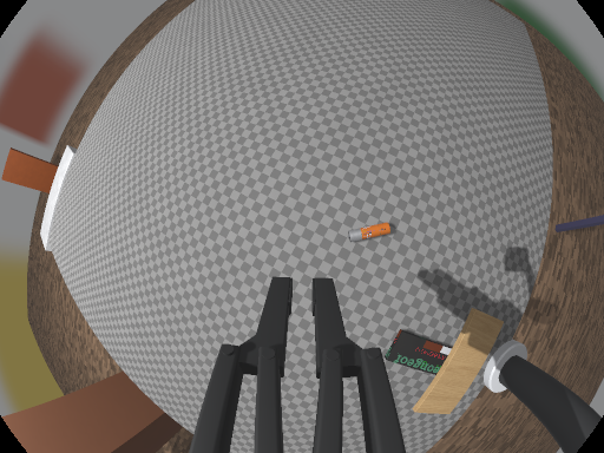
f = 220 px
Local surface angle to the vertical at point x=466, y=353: 82 deg
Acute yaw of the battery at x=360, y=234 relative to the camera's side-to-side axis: 11 deg
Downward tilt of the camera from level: 79 deg
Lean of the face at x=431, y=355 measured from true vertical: 90 deg
